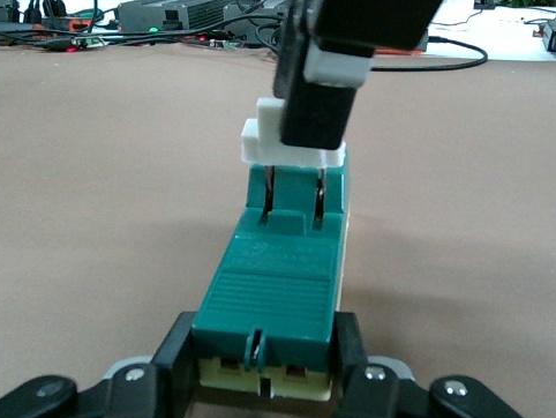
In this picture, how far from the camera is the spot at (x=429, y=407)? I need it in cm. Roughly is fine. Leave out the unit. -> 11
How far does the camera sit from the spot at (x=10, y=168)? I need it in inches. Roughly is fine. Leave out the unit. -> 12
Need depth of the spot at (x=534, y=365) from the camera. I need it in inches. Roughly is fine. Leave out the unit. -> 6
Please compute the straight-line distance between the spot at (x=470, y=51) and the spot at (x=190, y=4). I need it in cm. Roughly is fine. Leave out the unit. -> 42
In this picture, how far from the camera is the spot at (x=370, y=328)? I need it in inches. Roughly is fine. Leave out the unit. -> 7
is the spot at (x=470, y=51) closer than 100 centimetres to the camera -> Yes
